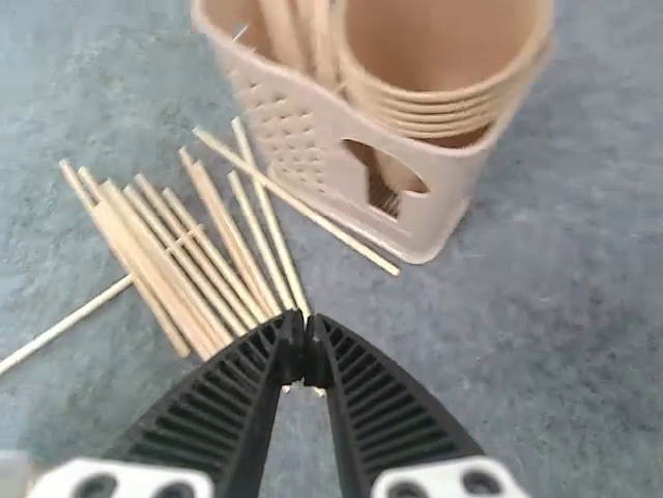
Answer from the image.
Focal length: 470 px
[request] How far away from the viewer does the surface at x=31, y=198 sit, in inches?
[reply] That's 14.4 in.
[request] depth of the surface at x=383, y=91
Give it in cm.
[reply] About 16.5 cm.
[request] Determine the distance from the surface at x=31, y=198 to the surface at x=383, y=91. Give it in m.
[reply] Best guess: 0.326 m.
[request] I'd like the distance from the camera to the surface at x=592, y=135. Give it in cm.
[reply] I'd estimate 34.7 cm.
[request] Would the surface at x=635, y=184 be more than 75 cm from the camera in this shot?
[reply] Nope.
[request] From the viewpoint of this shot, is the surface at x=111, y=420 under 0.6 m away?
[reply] Yep.
